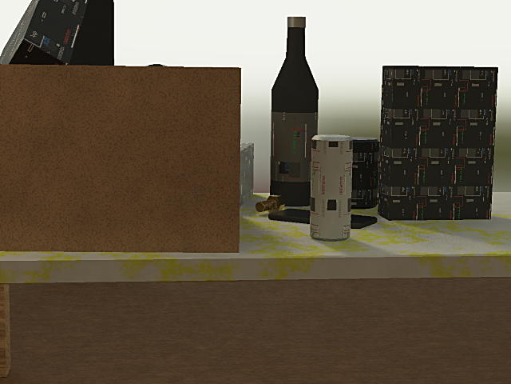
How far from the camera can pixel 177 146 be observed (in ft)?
3.538

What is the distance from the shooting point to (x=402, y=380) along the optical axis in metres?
3.069

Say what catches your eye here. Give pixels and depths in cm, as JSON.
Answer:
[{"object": "bolt", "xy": [271, 204], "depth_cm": 139.1}, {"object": "can", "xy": [330, 187], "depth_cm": 116.5}]

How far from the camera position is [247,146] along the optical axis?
152.7cm

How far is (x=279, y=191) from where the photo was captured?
1.474 meters

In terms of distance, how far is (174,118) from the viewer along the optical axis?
42.28 inches

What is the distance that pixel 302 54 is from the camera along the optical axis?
1462 millimetres

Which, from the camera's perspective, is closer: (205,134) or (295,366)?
(205,134)

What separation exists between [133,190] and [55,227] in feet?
0.338

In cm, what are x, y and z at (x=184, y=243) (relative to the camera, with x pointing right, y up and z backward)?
(-8.4, -6.2, -109.4)

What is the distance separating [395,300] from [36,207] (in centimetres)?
320.9

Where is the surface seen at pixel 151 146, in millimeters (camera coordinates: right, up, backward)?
(-123, 54, -1077)

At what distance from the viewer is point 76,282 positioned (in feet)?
3.471

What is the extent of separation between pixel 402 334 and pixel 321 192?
2538mm

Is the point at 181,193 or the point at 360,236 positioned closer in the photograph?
the point at 181,193

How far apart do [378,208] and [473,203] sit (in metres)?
0.140

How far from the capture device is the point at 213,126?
1077mm

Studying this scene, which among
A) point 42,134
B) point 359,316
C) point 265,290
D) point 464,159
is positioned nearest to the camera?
point 42,134
